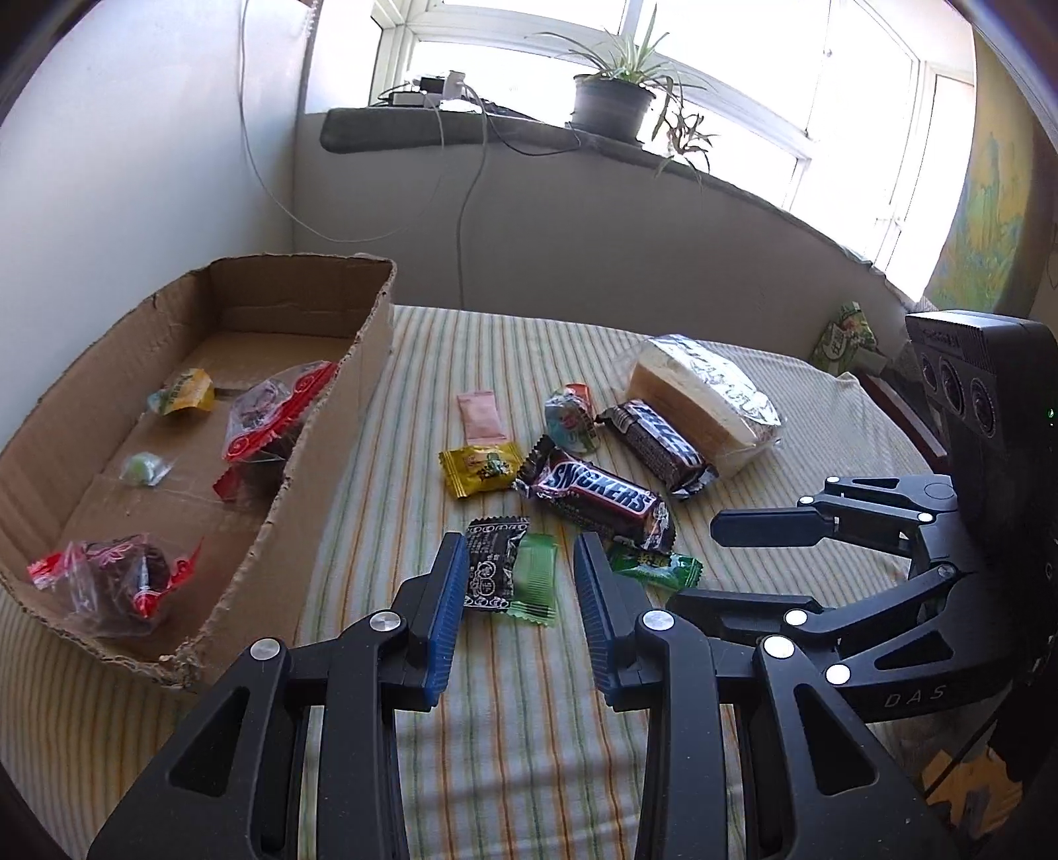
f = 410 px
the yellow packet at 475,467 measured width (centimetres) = 2.3
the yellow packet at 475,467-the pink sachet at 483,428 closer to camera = yellow packet
